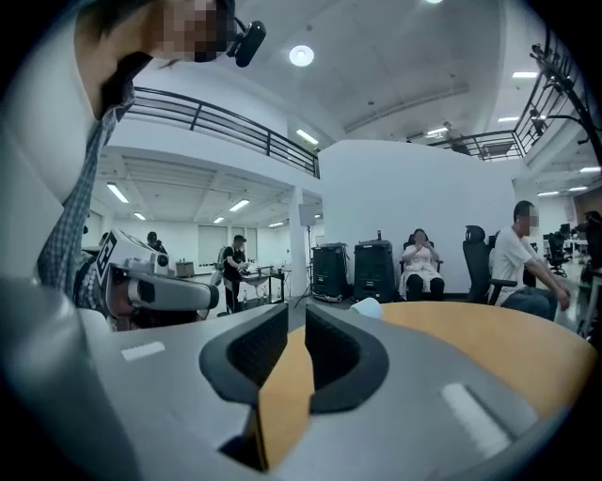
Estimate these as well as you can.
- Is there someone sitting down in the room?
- Yes, there is.
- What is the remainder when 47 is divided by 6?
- It is 5.
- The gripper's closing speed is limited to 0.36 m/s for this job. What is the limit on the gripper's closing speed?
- The gripper's closing speed is limited to 0.36 m/s.
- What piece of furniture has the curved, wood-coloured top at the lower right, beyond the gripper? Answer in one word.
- Table
- Is it the point at pixel x=366, y=306 or the surface at x=329, y=180 that's farther from the camera?
- The surface at x=329, y=180.
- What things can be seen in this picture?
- A gripper with dark jaws, a round wooden table, several people, office chairs, large black cases, a robot arm, a railing and ceiling lights are in view.
